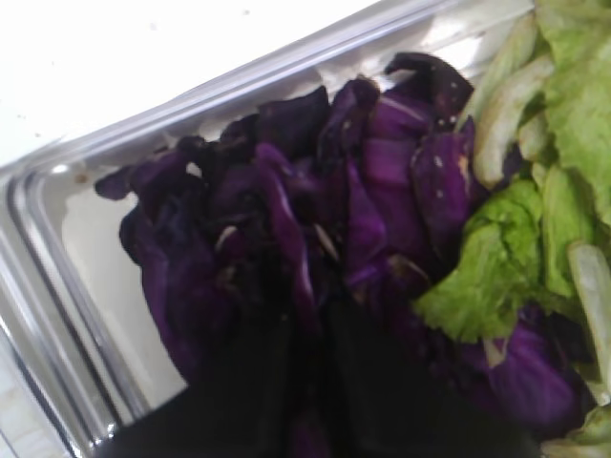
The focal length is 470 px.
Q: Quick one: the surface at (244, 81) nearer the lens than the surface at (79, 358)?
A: Yes
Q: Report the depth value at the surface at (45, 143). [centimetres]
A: 13.9 cm
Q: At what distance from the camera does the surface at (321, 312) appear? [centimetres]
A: 10.3 cm
